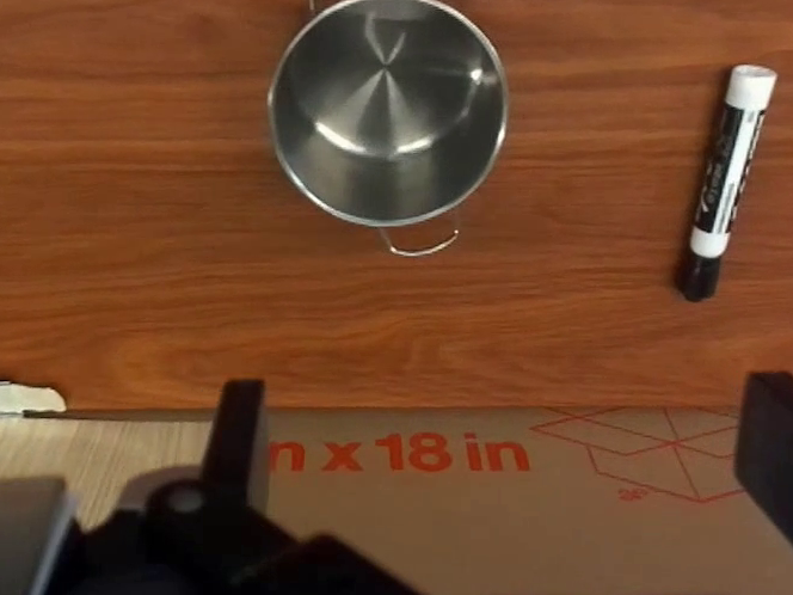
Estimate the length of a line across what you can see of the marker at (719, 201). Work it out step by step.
Real span ≈ 12.4 cm
Opposite edges: (693, 302), (756, 66)
Span in the image = √((756 - 693)² + (302 - 66)²) = 244 px
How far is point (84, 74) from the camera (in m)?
0.409
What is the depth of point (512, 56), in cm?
40.5
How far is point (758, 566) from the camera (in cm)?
43.1
